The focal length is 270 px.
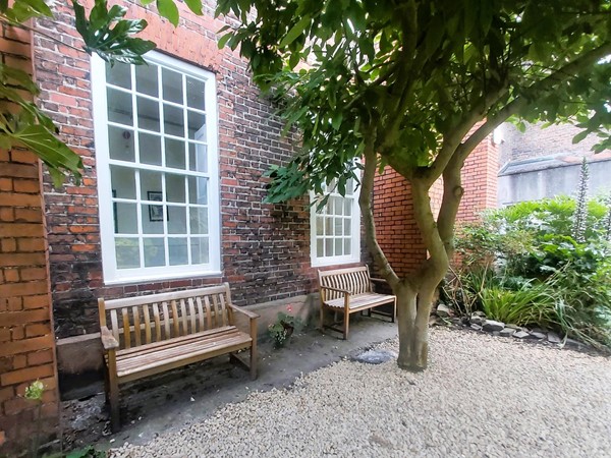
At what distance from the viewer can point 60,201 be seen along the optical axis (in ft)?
8.11

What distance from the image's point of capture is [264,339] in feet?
12.4

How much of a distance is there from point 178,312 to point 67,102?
7.82 feet

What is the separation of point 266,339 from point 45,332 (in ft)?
8.15

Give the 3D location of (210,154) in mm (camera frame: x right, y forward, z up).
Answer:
(-1229, 3443, 966)

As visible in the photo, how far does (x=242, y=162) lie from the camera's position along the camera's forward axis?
3.67 m

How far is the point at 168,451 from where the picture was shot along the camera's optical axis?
1852mm

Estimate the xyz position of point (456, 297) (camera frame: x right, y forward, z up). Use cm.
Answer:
(261, 461, -119)

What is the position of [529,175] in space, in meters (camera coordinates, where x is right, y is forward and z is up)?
(9.08, 10.83, 2.17)

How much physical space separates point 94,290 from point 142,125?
187 cm

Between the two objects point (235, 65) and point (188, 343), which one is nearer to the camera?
point (188, 343)

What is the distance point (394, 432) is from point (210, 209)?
9.82 ft

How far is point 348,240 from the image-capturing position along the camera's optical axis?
525 centimetres

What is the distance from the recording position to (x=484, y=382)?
105 inches

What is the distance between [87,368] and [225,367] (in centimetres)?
132

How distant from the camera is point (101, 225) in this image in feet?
8.75

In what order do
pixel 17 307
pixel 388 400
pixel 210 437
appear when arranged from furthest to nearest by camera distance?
pixel 388 400, pixel 210 437, pixel 17 307

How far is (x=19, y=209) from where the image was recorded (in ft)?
5.49

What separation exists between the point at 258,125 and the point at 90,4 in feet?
6.57

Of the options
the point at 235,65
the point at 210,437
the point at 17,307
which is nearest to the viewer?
the point at 17,307

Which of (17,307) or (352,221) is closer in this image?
(17,307)

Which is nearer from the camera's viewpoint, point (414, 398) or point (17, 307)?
point (17, 307)

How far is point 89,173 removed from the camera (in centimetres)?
260
